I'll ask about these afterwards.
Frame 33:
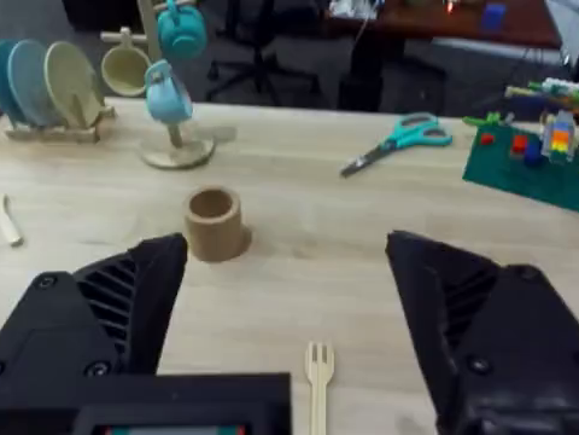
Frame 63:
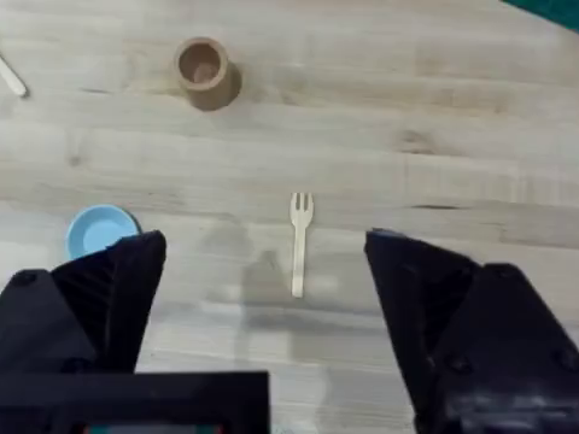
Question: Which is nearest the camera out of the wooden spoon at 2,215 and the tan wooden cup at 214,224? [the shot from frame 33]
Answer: tan wooden cup

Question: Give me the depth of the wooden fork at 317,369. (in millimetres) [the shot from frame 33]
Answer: 378

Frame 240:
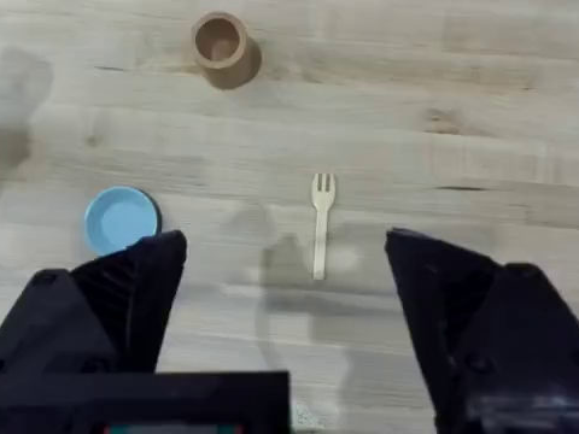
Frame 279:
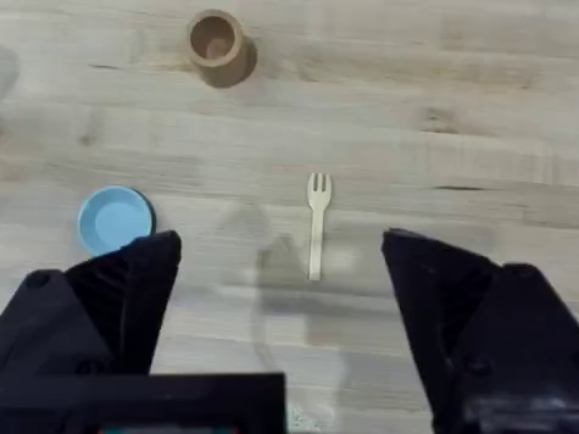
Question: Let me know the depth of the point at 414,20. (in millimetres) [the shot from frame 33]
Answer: 1305

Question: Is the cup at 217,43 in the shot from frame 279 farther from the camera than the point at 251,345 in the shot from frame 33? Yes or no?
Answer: Yes.

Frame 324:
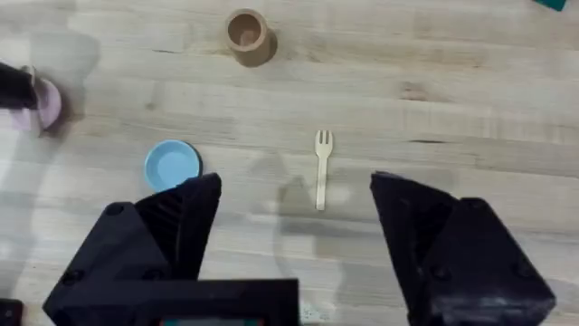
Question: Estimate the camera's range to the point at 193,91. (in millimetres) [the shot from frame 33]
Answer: 2494

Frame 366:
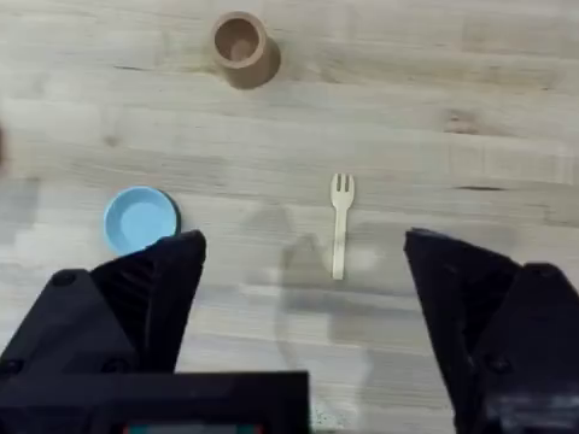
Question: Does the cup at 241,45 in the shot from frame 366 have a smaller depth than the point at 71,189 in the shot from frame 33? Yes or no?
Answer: Yes.

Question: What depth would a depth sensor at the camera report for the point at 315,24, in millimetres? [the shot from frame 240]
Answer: 488

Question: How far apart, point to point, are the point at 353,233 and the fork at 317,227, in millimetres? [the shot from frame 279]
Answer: 38

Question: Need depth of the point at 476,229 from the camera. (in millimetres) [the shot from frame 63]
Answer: 490

